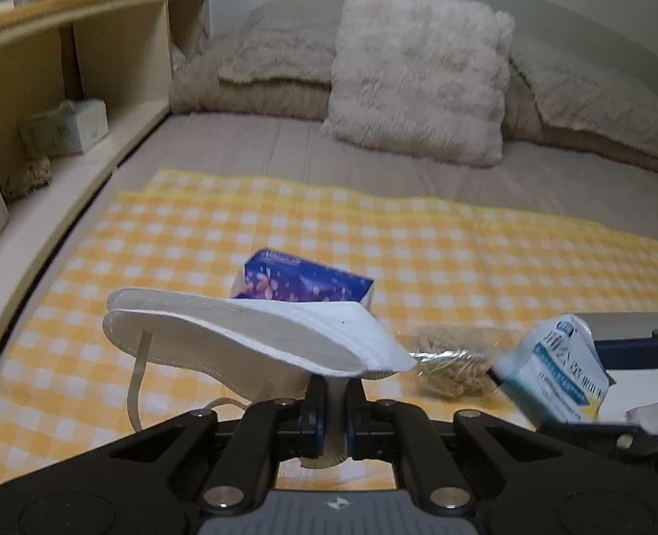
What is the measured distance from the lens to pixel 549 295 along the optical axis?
415 millimetres

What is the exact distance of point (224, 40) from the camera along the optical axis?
73.4cm

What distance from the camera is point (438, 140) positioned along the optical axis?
64.1 centimetres

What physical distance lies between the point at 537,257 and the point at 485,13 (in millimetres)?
507

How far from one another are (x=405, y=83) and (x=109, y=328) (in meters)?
0.64

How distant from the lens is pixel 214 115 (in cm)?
74.4

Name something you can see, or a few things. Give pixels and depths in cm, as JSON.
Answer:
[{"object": "purple tissue pack", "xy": [307, 281], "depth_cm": 31.6}, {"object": "bed", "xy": [389, 163], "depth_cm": 65.2}, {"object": "yellow checked cloth", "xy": [466, 250], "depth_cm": 46.7}, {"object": "white face mask", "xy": [256, 337], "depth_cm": 11.9}, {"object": "fluffy pillow", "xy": [420, 75], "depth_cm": 61.2}]

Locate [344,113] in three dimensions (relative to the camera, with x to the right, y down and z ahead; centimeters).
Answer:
(2.8, -28.8, 67.5)

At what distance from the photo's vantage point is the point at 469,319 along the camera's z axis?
1.261 ft

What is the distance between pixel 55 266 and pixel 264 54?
22.41 inches

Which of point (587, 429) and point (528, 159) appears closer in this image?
point (587, 429)

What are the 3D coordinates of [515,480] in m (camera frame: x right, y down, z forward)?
(0.034, 0.039, 0.057)

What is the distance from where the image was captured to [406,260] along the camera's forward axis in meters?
0.45

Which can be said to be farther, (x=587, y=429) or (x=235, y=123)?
(x=235, y=123)

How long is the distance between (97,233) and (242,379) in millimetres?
383

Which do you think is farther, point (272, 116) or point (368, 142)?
point (272, 116)

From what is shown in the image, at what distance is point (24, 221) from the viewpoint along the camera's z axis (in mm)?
392

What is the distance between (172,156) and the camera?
0.58 m
